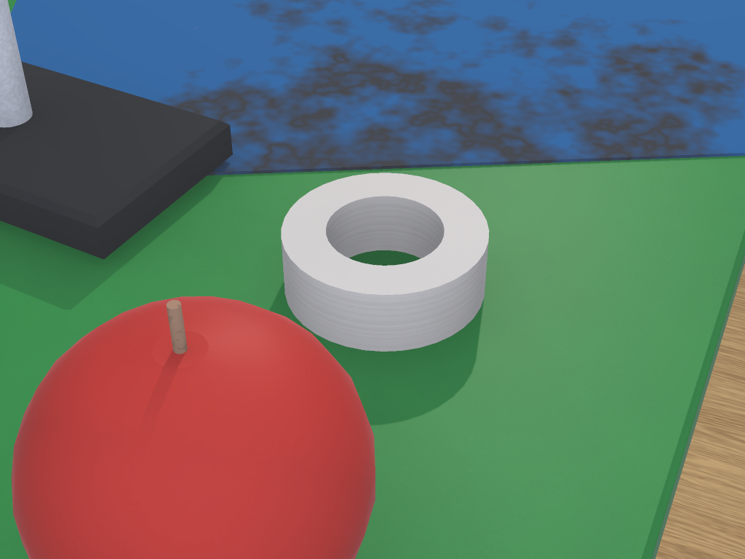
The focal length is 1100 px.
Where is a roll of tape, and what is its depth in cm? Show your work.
Location: (385, 292)
Opposite edges: (283, 262), (486, 262)
Size in pixels = 486 − 283 = 203 px
Real size ≈ 5.3 cm
Distance = focal length × real size / size in pixels = 1100 × 5.3 / 203 = 28.7 cm
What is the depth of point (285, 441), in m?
0.186
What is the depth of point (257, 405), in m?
0.187
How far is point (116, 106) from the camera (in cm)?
35.5
